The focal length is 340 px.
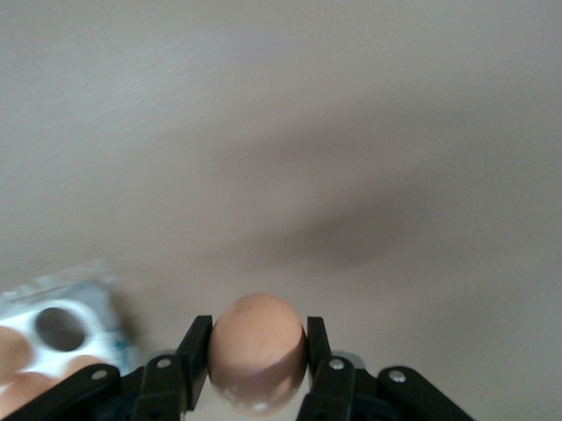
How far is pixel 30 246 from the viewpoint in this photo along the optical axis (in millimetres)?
255

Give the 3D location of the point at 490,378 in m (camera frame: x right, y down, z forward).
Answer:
(0.204, 0.164, 0.331)

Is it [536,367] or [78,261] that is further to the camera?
[536,367]

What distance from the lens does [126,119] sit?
0.236 metres

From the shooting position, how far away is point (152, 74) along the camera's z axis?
0.229 meters

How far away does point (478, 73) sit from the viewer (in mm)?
248

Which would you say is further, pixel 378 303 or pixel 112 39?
pixel 378 303

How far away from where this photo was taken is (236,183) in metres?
0.256

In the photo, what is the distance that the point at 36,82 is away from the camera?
0.224 m

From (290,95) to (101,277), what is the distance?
7.97 inches

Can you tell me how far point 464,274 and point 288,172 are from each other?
180 millimetres

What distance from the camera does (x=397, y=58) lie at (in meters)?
0.240

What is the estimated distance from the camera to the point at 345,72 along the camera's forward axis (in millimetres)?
240

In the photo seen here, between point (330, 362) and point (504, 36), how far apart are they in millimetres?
261

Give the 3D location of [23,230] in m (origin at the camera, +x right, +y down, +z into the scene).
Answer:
(-0.194, 0.014, 0.251)

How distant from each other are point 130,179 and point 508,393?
407 millimetres

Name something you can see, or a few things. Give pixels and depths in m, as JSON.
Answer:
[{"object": "brown egg", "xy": [256, 352], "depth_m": 0.136}]

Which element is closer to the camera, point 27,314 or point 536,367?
point 27,314
